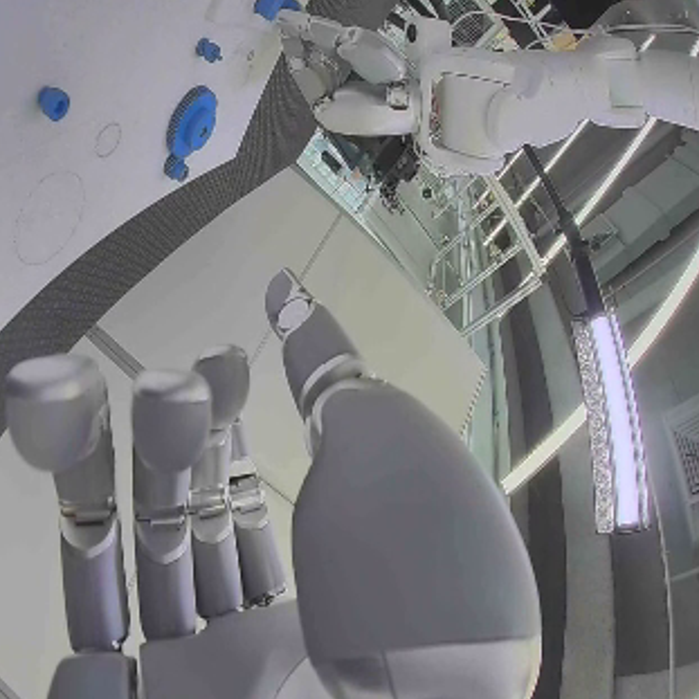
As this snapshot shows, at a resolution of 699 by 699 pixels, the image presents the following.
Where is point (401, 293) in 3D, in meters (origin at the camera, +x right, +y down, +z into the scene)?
(0.218, -0.190, 1.286)

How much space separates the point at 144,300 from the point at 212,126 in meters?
0.931

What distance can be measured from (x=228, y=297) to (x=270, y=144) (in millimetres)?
661

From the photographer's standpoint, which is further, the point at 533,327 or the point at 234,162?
the point at 533,327

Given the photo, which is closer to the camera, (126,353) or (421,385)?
(126,353)

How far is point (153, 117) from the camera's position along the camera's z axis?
0.566 ft

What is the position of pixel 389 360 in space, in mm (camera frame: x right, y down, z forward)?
(166, 35, 1255)

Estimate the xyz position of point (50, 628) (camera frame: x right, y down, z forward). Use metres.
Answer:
(-0.853, 0.613, 0.422)

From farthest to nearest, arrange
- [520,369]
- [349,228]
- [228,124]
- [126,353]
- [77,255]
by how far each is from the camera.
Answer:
1. [520,369]
2. [349,228]
3. [126,353]
4. [228,124]
5. [77,255]

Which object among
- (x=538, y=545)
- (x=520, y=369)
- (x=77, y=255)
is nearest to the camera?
(x=77, y=255)

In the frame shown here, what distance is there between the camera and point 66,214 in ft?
0.456

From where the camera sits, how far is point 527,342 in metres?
2.867

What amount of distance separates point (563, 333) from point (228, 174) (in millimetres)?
3033

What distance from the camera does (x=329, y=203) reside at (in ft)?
4.006

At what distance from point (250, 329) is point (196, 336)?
0.194 m

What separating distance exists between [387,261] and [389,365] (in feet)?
1.128

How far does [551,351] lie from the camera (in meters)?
2.555

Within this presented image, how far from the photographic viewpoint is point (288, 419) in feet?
3.327

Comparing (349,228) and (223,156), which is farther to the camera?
(349,228)

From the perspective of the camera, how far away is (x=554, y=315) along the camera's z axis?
8.923ft

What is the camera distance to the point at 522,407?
253.4 centimetres

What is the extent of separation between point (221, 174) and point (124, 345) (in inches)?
32.34

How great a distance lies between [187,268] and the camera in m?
1.007
